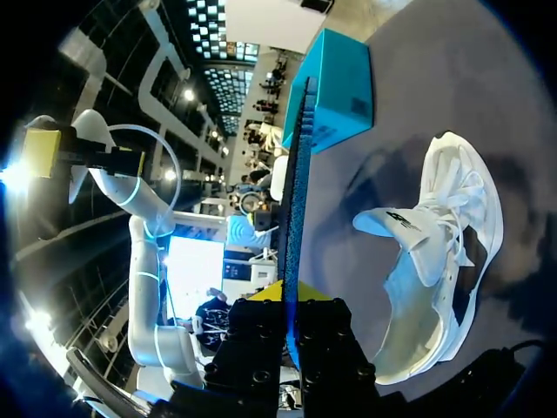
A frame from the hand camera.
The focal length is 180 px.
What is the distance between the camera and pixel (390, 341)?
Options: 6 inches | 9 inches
6 inches
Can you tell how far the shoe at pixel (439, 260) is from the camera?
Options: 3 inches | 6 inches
3 inches
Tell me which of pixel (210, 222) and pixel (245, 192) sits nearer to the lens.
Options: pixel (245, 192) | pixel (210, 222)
pixel (245, 192)
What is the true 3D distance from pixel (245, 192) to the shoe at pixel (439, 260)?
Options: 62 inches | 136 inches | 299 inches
136 inches
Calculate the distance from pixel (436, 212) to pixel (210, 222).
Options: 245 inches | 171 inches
245 inches
